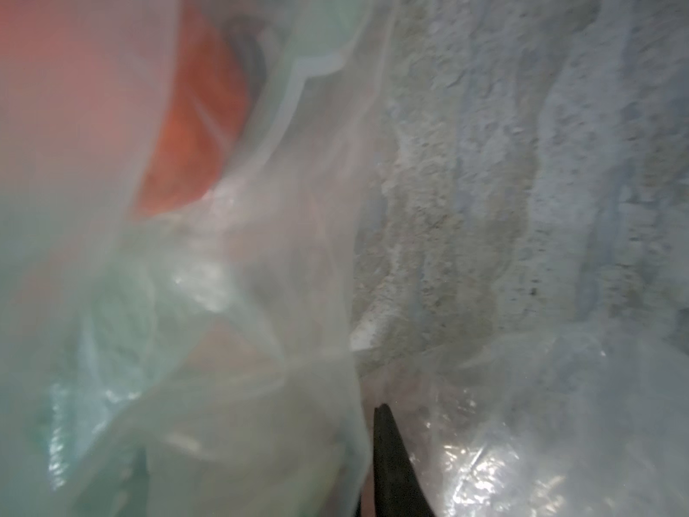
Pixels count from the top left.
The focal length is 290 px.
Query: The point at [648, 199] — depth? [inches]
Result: 3.0in
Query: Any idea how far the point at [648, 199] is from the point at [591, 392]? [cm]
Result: 5.5cm
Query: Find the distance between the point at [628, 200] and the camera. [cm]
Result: 7.8cm
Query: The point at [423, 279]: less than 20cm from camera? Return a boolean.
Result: True
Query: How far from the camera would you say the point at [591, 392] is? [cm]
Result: 8.5cm
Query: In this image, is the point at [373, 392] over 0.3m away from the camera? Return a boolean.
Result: False
